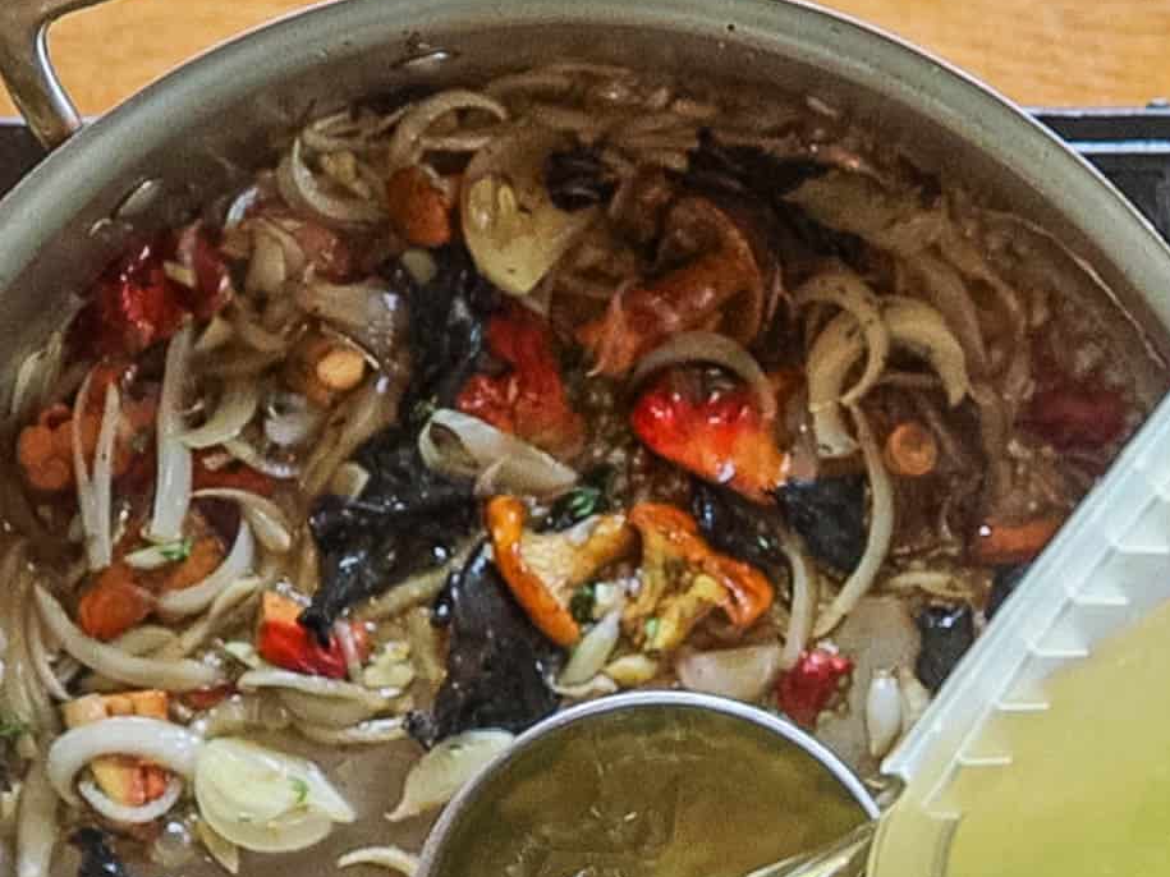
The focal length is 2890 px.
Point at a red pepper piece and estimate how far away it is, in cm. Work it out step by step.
Pixel: (154, 294)
Endpoints: (78, 344), (216, 251)
Span in the image = √((216 - 78)² + (344 - 251)²) = 166 px
True span ≈ 3.4 cm
Distance from the camera = focal length · true span / span in the image = 2890 · 3.4 / 166 = 59.2 cm
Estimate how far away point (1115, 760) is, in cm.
44.4
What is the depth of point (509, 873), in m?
0.579
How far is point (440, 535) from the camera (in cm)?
60.2
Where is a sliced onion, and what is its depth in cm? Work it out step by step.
Pixel: (873, 532)
Endpoints: (829, 633), (859, 409)
Span in the image = √((859 - 829)² + (633 - 409)²) = 226 px
True span ≈ 4.7 cm
Distance from the camera = focal length · true span / span in the image = 2890 · 4.7 / 226 = 60.1 cm
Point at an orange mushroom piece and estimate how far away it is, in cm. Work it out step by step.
Pixel: (683, 290)
Endpoints: (592, 366), (749, 237)
Span in the image = √((749 - 592)² + (366 - 237)²) = 203 px
True span ≈ 4.2 cm
Distance from the camera = focal length · true span / span in the image = 2890 · 4.2 / 203 = 59.8 cm
